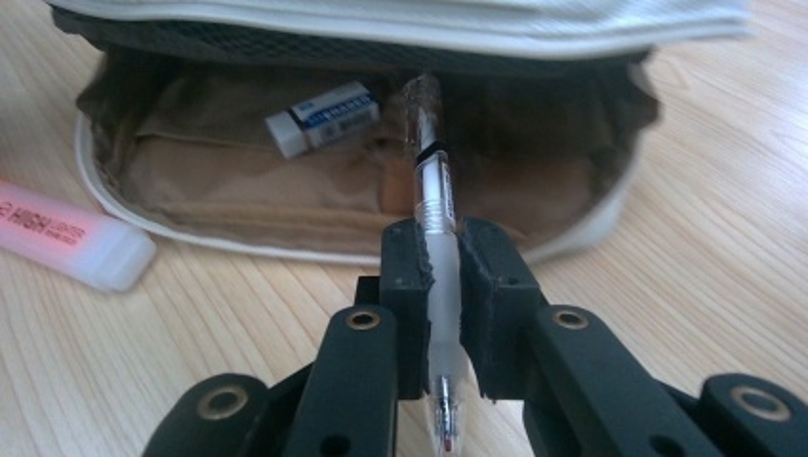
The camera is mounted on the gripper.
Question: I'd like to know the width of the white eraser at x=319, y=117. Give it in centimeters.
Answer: Looks like 2.0 cm.

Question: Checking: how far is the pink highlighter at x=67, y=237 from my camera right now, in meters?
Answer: Estimated at 0.151 m.

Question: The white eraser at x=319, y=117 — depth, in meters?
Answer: Maybe 0.172 m.

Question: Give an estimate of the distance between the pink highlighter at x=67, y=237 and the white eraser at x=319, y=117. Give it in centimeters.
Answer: Looks like 10.4 cm.

